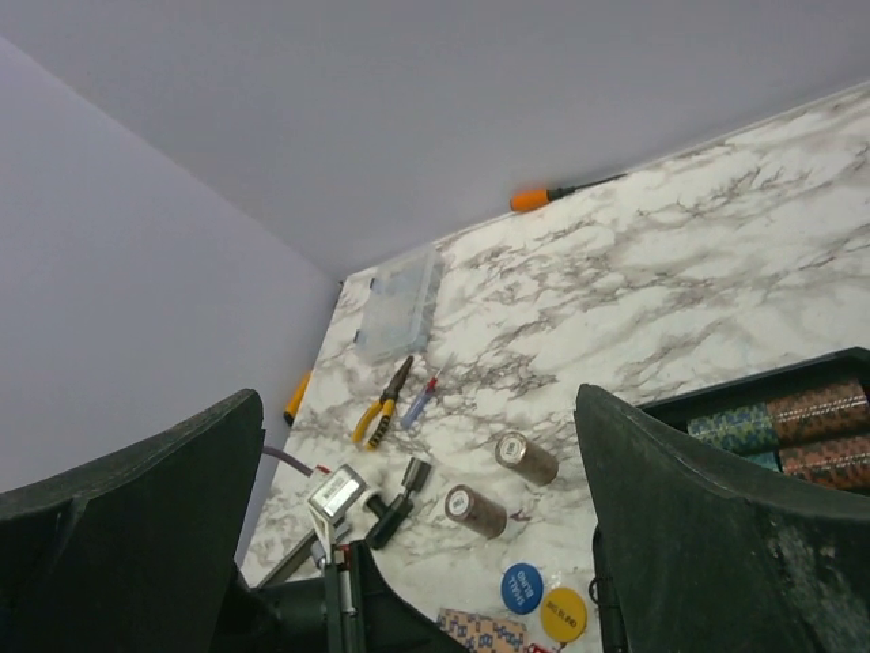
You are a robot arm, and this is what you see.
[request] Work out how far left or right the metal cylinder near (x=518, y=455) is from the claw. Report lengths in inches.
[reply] 3.5 inches right or so.
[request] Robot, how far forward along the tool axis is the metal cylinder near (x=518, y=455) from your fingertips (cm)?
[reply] About 17.9 centimeters along the axis.
